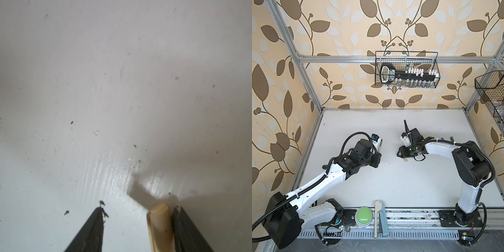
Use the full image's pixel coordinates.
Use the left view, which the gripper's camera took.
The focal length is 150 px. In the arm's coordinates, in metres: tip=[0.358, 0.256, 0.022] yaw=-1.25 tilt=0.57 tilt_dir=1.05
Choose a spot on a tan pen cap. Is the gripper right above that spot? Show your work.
Tan pen cap: at (161, 229)
Spot straight below the gripper: (144, 204)
Error right in the picture ≈ 0.014 m
Error up in the picture ≈ -0.009 m
Picture right, in the arm's axes = (cos(yaw), sin(yaw)) = (cos(-1.25), sin(-1.25)) = (0.315, -0.949)
Picture up, in the arm's axes = (-sin(yaw), cos(yaw)) = (0.949, 0.315)
Move = error right * picture right + error up * picture up = 0.014 * (0.315, -0.949) + (-0.009) * (0.949, 0.315) = (-0.004, -0.016) m
Goal = tip + move = (0.358, 0.256) + (-0.004, -0.016) = (0.354, 0.240) m
Distance to move = sqrt((-0.004)^2 + (-0.016)^2) = 0.016 m
Lined up (within 0.02 m)? 0.016 < 0.02, so yes
